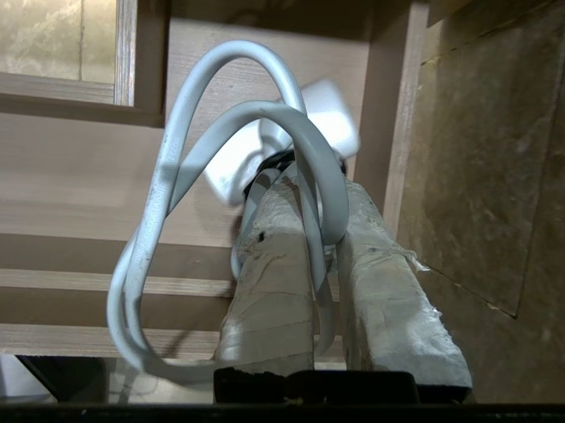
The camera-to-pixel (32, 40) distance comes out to 62.8 cm.
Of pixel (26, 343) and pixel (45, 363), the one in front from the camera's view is pixel (26, 343).
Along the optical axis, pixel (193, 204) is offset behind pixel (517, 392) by 13.5 cm.
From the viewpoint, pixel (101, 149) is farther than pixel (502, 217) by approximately 7.2 cm.
